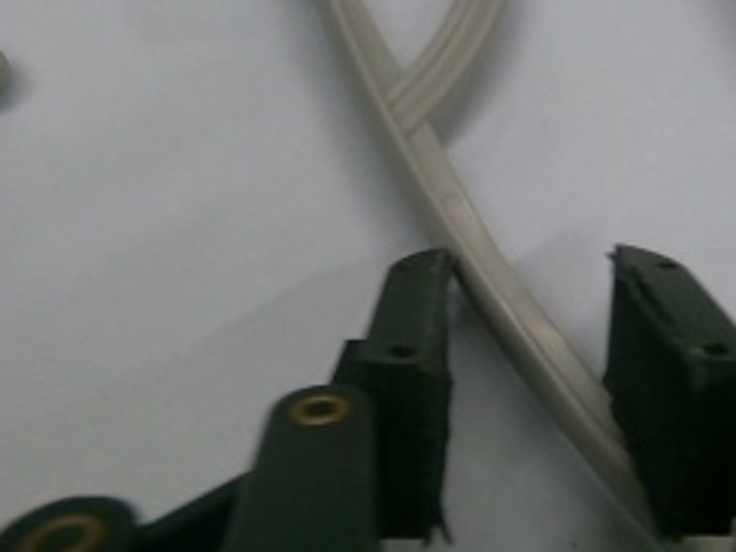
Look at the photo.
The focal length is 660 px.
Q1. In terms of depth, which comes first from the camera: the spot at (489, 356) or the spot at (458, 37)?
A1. The nearer one is the spot at (489, 356).

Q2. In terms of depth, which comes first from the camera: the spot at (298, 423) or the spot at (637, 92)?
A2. The nearer one is the spot at (298, 423).

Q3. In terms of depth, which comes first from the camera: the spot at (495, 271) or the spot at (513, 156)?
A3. The nearer one is the spot at (495, 271).

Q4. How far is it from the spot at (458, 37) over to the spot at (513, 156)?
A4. 2.6 cm

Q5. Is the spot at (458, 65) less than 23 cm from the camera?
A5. yes

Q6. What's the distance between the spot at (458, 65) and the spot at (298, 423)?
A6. Somewhere around 8.2 cm.

